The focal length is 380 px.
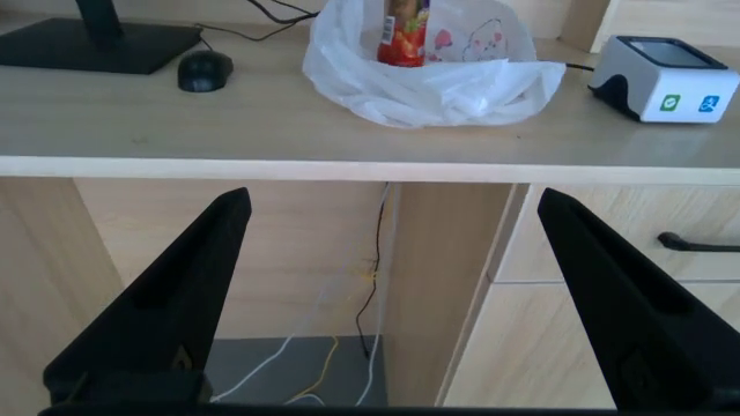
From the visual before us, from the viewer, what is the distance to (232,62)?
1.621ft

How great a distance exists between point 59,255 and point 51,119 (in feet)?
1.998

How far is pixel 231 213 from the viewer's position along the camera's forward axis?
11.4cm

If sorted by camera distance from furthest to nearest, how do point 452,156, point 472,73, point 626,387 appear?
point 452,156, point 472,73, point 626,387

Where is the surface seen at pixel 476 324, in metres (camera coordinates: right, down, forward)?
(0.125, 0.132, 0.463)

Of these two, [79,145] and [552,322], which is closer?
[79,145]

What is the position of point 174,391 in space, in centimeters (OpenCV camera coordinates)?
(-3.3, 2.9, 6.3)

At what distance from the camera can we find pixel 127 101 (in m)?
0.378

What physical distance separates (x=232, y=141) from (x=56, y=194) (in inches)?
27.12

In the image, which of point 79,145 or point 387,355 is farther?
point 387,355

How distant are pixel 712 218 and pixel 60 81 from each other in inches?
27.56

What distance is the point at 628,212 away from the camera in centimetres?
36.7

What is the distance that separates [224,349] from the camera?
1.159 meters

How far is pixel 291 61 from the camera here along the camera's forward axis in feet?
1.682

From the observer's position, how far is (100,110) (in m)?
0.356

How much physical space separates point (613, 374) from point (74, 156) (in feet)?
1.158

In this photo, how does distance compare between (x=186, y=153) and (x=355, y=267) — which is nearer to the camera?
(x=186, y=153)

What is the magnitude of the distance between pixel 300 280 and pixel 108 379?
1.001 meters

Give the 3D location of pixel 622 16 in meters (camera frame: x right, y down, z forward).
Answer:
(0.474, -0.381, 0.725)

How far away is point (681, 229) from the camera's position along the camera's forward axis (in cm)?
39.0

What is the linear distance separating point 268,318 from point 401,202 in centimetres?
58.6

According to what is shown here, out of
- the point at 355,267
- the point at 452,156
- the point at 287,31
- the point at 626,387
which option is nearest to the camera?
the point at 626,387

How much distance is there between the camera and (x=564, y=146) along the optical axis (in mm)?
353
